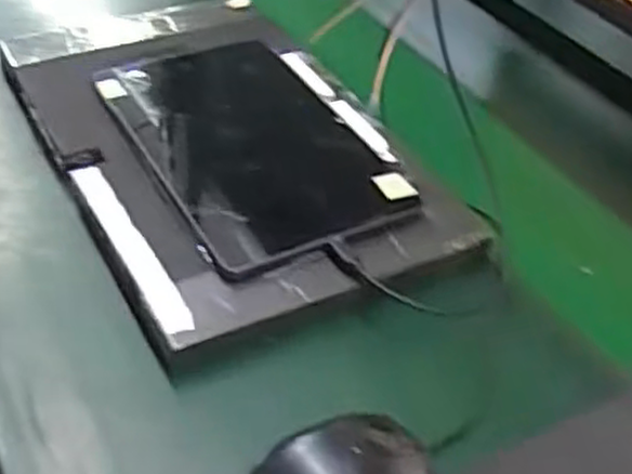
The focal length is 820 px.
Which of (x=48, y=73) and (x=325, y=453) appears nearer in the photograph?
(x=325, y=453)

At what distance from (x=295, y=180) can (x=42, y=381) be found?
8.90 inches

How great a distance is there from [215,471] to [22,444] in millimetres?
110

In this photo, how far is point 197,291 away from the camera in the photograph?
1.722 ft

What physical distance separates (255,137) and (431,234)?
15.2 cm

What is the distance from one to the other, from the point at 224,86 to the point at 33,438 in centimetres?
32.8

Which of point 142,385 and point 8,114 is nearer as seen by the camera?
point 142,385

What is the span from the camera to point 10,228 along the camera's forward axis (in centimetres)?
56.7

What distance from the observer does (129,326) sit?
0.51 meters

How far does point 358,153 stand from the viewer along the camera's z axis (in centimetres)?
63.5

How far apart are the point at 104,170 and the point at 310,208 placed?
0.15m

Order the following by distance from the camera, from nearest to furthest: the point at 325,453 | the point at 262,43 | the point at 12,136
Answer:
the point at 325,453 → the point at 12,136 → the point at 262,43

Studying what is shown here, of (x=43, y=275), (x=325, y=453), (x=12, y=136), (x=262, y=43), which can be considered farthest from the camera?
(x=262, y=43)

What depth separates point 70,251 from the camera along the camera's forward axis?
55.2cm

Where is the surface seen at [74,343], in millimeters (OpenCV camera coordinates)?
(-151, 66, 504)

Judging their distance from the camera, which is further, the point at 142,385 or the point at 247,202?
the point at 247,202

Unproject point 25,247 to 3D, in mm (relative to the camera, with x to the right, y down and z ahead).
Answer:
(-204, 8, 557)

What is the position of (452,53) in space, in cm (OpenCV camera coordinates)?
(16.7, -22.6, 100.8)

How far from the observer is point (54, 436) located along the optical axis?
458mm

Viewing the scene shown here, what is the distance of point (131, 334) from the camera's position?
0.51 metres

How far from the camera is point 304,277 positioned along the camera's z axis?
0.55 m

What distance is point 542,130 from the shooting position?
94.4 centimetres

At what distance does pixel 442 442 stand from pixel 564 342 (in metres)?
0.11
